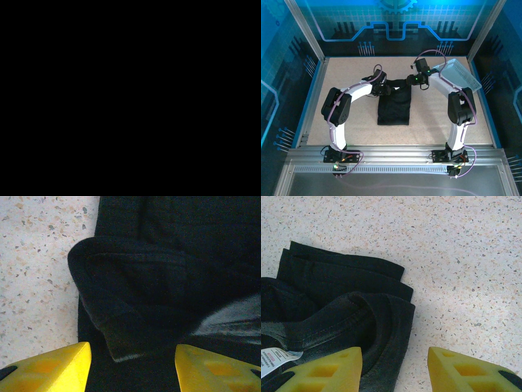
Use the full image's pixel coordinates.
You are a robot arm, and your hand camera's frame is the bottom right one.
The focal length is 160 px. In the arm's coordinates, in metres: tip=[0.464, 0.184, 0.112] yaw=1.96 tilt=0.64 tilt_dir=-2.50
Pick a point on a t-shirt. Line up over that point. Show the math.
T-shirt: pixel (342, 283)
Where the gripper would land: (409, 337)
Offset right in the image ~ -0.080 m
Offset up in the image ~ 0.066 m
Image right, in the arm's axes = (cos(yaw), sin(yaw)) = (cos(1.96), sin(1.96)) = (-0.379, 0.925)
Image up, in the arm's axes = (-sin(yaw), cos(yaw)) = (-0.925, -0.379)
Move = offset right * image right + offset up * image up = -0.080 * (-0.379, 0.925) + 0.066 * (-0.925, -0.379) = (-0.031, -0.099) m
Target = tip + move = (0.464, 0.184) + (-0.031, -0.099) = (0.433, 0.085) m
Distance to move = sqrt((-0.031)**2 + (-0.099)**2) = 0.104 m
Lined up before moving (within 0.02 m)? 0.104 >= 0.02, so no
